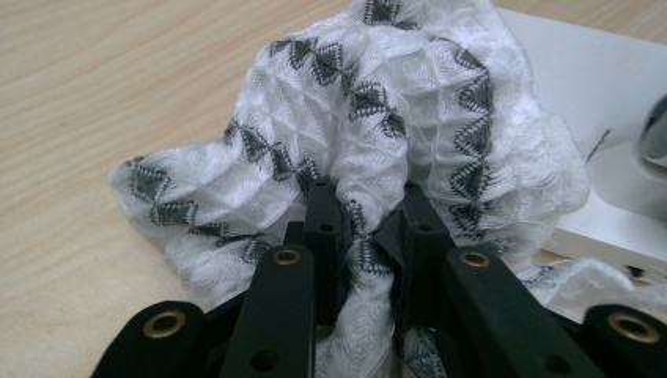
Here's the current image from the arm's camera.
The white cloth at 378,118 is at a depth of 8cm.
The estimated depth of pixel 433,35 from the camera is 9cm.
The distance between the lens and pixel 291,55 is 9cm.
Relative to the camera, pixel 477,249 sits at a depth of 7cm.
